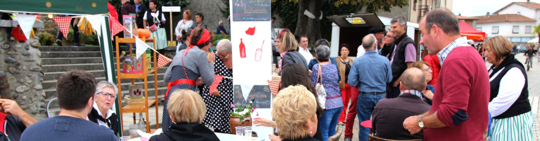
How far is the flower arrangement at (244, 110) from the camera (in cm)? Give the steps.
Opposite edges: (232, 107), (256, 107)
True span ≈ 25.7 cm
Span in the image = 256 - 232 = 24 px
Focal length ≈ 350 px
Depth = focal length · true span / span in the image = 350 · 25.7 / 24 = 374.8 cm
